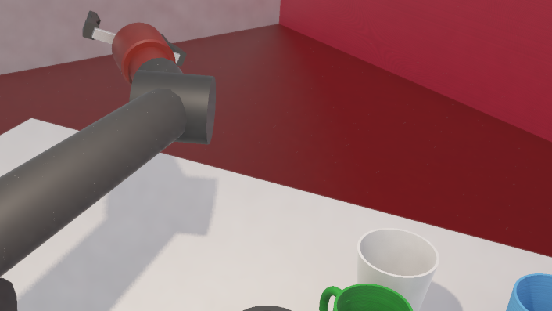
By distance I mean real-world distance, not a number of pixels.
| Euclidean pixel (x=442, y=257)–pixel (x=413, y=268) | 0.155 metres |
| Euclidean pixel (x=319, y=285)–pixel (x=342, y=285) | 0.030 metres |
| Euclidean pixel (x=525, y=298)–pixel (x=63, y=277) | 0.553 metres |
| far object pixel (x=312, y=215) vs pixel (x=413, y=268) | Pixel (x=312, y=215) |
